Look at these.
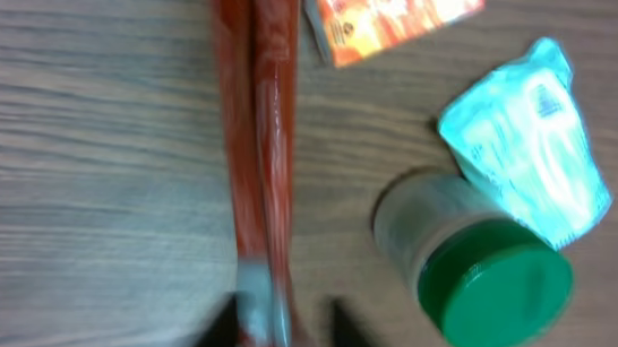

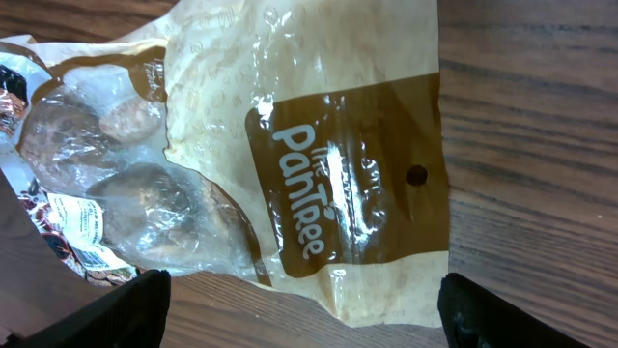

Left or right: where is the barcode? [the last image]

left

